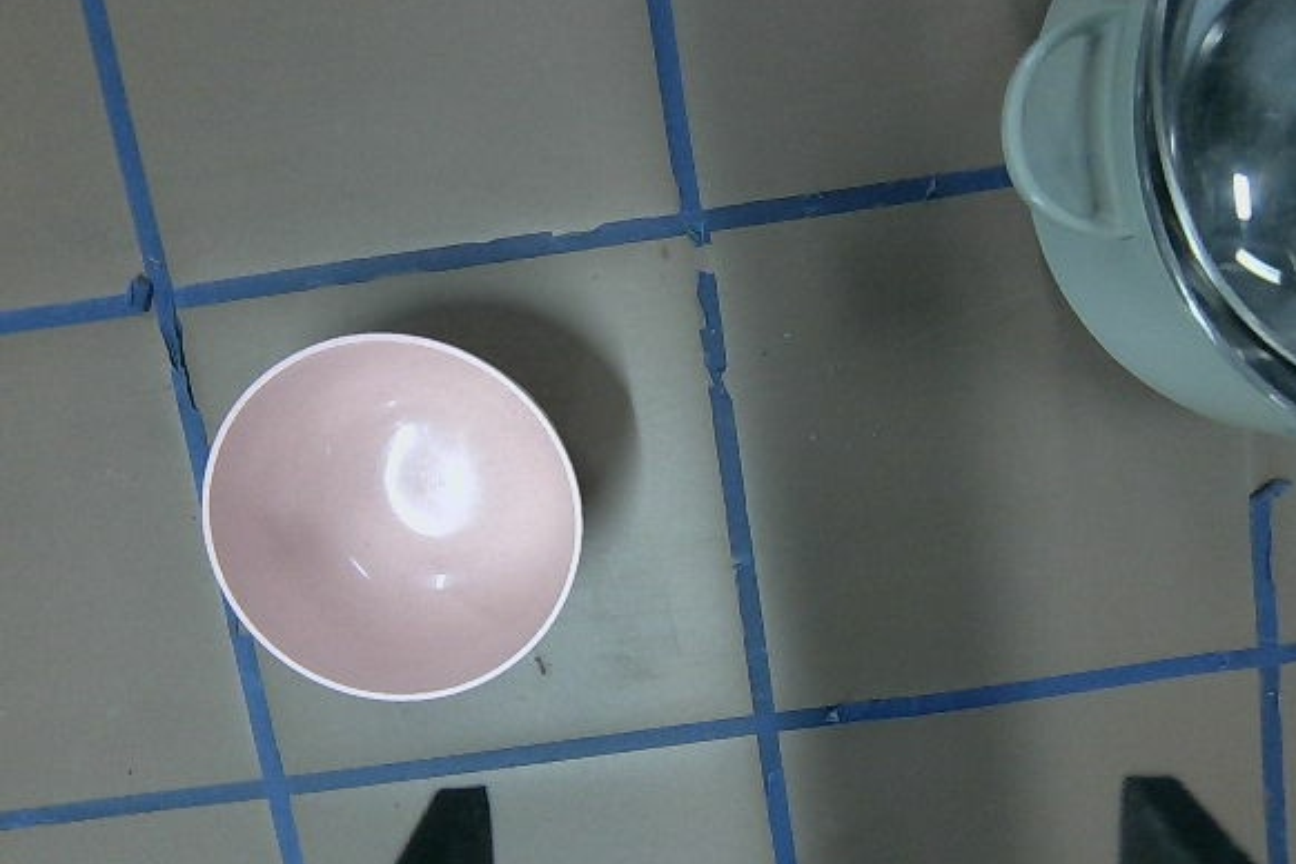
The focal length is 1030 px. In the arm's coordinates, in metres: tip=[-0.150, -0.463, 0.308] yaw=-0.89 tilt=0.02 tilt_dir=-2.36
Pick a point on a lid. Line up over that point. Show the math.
Lid: pixel (1288, 56)
Spot straight below the gripper: (749, 474)
Offset right in the picture ≈ 0.207 m
Offset up in the picture ≈ 0.165 m
Picture right, in the arm's axes = (cos(yaw), sin(yaw)) = (cos(-0.89), sin(-0.89)) = (0.629, -0.777)
Picture up, in the arm's axes = (-sin(yaw), cos(yaw)) = (0.777, 0.629)
Move = offset right · picture right + offset up · picture up = 0.207 · (0.629, -0.777) + 0.165 · (0.777, 0.629) = (0.258, -0.057) m
New position = tip + move = (-0.150, -0.463) + (0.258, -0.057) = (0.108, -0.520) m
Length of the move = √(0.258² + (-0.057)²) = 0.264 m
Lined up before moving (within 0.02 m)? 0.264 ≥ 0.02, so no
